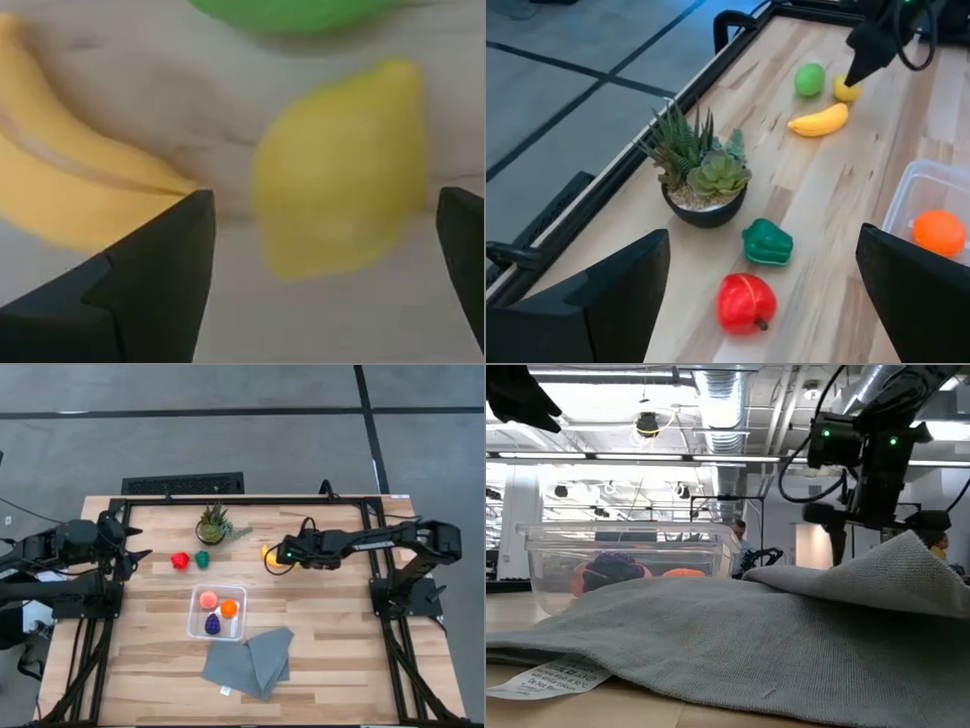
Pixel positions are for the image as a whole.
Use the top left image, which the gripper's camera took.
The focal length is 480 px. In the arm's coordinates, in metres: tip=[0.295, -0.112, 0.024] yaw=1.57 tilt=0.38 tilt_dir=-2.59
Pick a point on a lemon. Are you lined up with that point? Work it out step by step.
Lemon: at (343, 164)
Going straight down, the gripper lands at: (331, 203)
Offset right in the image ≈ 0.003 m
Offset up in the image ≈ 0.010 m
Image right, in the arm's axes = (cos(yaw), sin(yaw)) = (cos(1.57), sin(1.57)) = (0.001, 1.000)
Image up, in the arm's axes = (-sin(yaw), cos(yaw)) = (-1.000, 0.001)
Move = offset right × image right + offset up × image up = 0.003 × (0.001, 1.000) + 0.010 × (-1.000, 0.001) = (-0.010, 0.003) m
Target = tip + move = (0.295, -0.112) + (-0.010, 0.003) = (0.285, -0.109) m
Length of the move = √((-0.010)² + 0.003²) = 0.010 m
Lined up (within 0.02 m)? 0.010 < 0.02, so yes
